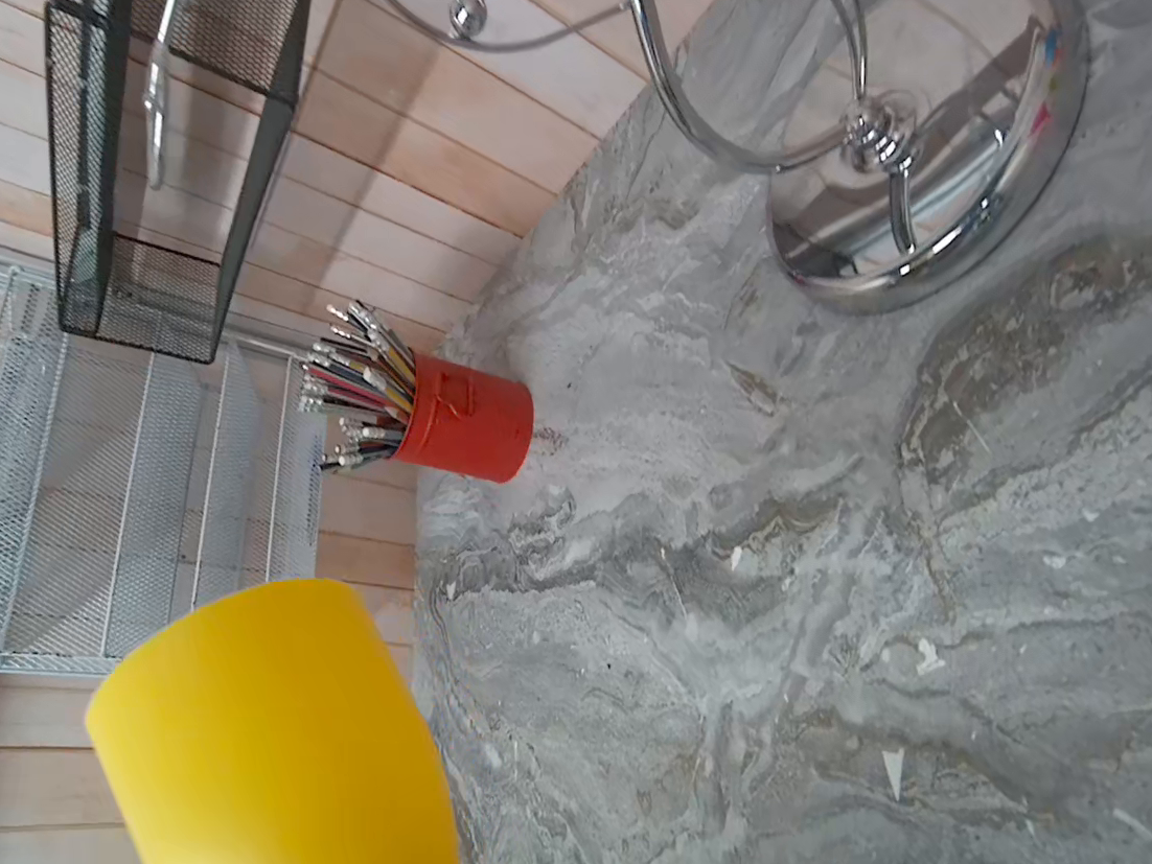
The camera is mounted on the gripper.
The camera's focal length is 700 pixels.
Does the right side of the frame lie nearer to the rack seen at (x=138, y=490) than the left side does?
No.

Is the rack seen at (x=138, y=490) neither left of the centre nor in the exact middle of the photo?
No.

